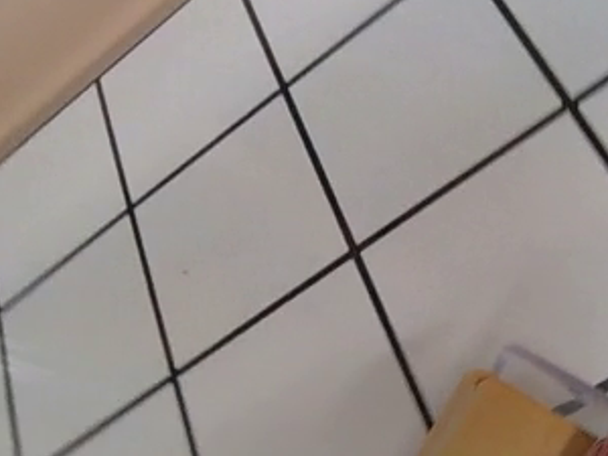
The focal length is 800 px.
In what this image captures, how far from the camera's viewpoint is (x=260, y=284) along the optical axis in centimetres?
34.5

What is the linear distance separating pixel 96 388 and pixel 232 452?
0.300 feet

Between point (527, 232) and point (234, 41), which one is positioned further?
point (234, 41)

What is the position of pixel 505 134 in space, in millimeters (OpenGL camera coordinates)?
(76, 35, -303)

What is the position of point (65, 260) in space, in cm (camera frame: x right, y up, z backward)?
(-12.1, -1.8, -42.8)

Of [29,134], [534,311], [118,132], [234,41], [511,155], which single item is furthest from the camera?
[29,134]

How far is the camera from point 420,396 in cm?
28.0

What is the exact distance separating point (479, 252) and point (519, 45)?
8.6 cm

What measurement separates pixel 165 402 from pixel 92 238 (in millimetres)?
111

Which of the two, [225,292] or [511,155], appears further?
[225,292]

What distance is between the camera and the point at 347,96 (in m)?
0.358

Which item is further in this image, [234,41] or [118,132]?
[118,132]

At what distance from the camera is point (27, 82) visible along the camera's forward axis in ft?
1.623

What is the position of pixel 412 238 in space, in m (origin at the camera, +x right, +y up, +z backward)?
(0.042, -0.004, -0.309)

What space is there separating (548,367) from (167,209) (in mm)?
211

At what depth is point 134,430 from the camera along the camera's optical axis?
0.354m

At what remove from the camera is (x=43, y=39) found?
48.4 cm

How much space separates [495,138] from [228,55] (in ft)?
0.537

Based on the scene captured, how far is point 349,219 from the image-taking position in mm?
330

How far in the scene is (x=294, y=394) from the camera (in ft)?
1.023

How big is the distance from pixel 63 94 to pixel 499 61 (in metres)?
0.272

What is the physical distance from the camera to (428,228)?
1.005 feet

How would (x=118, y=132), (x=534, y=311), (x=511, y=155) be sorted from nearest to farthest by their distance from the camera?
(x=534, y=311) → (x=511, y=155) → (x=118, y=132)
